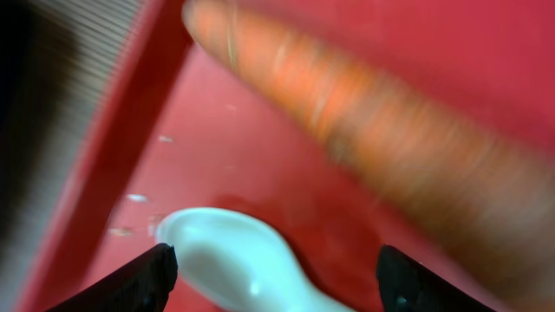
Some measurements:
If the photo is revealed on screen with an upward wipe, which of the carrot at (469, 185) or the white spoon at (238, 263) shows up first?
the white spoon

To stop the white spoon at (238, 263) from being pushed sideways into the carrot at (469, 185), which side of the white spoon at (238, 263) should a stopper go on, right or left, as the camera sees it?
right

Splitting the photo down the middle, which half would be wrong to throw away if the carrot at (469, 185) is needed, left or right?
right

